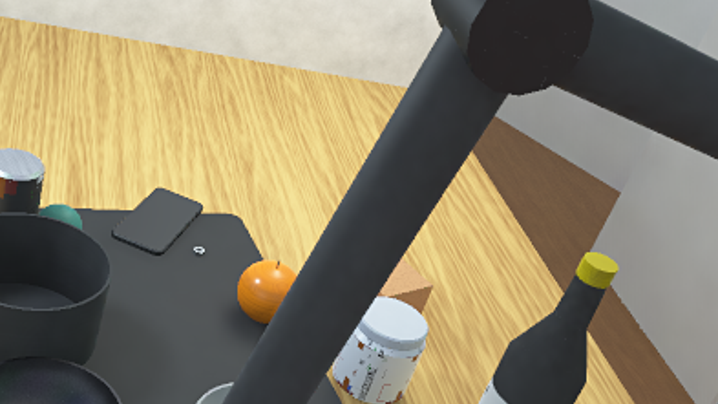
(1) Camera-to-phone at column 158, row 222 range? In m, please.
Solution: The z-distance from the camera to the phone at column 158, row 222 is 1.26 meters.
(2) Camera-to-spot at column 22, row 191 range? In m, please.
Solution: The z-distance from the camera to the spot at column 22, row 191 is 1.06 meters.
(3) Camera-to-pot at column 4, row 273 range? In m, please.
Solution: The z-distance from the camera to the pot at column 4, row 273 is 1.06 meters.
(4) Camera-to-spot at column 73, row 189 range? In m, please.
Solution: The z-distance from the camera to the spot at column 73, row 189 is 1.29 meters.
(5) Camera-to-spot at column 441, row 318 range? In m, please.
Solution: The z-distance from the camera to the spot at column 441, row 318 is 1.29 meters.
(6) Camera-to-spot at column 73, row 141 range? In m, please.
Solution: The z-distance from the camera to the spot at column 73, row 141 is 1.40 meters.
(7) If you stretched a string from the phone at column 158, row 222 straight to the pot at column 4, row 273, how long would it be? In m, please.
Solution: distance from the phone at column 158, row 222 to the pot at column 4, row 273 is roughly 0.25 meters
